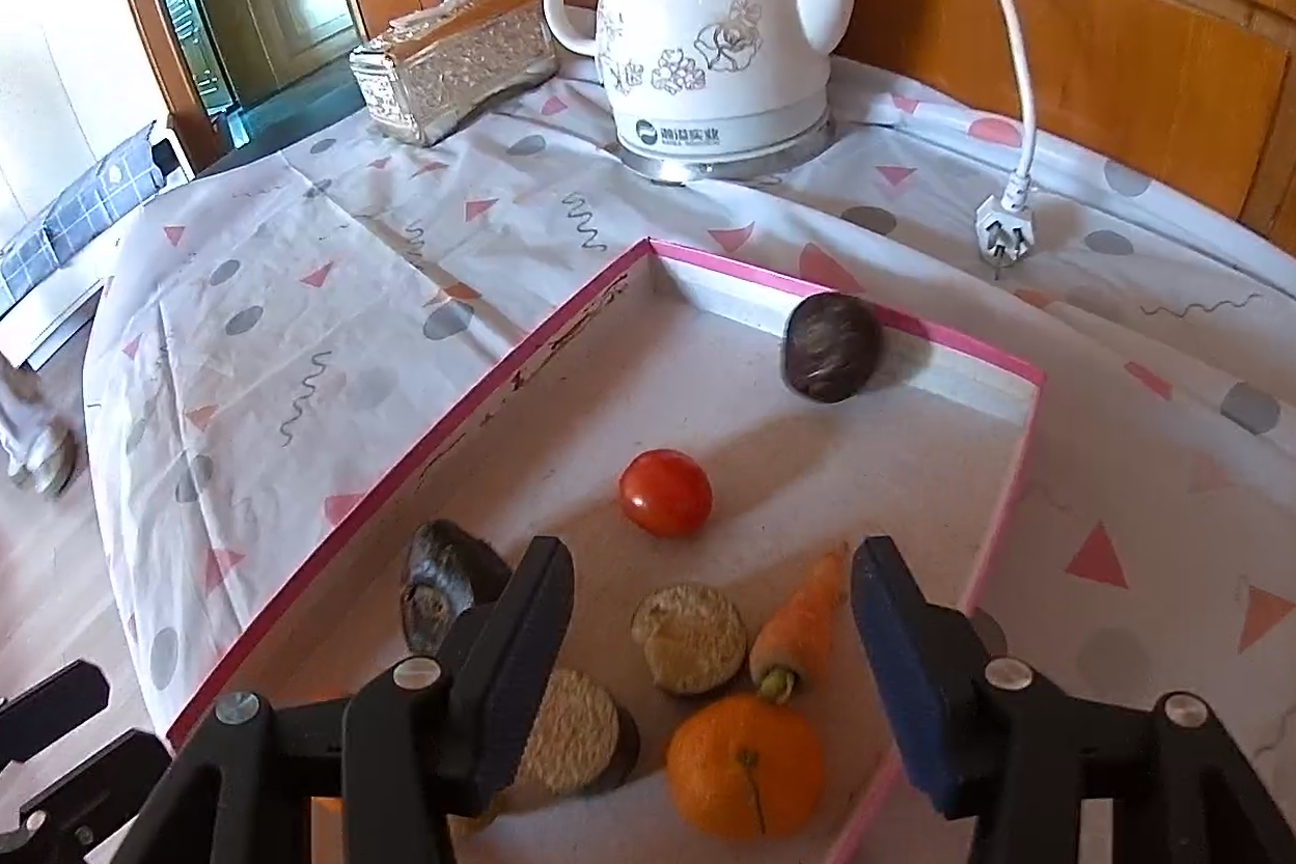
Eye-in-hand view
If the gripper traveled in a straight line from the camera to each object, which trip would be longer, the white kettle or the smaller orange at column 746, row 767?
The white kettle.
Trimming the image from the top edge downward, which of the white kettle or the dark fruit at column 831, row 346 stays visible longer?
The dark fruit.
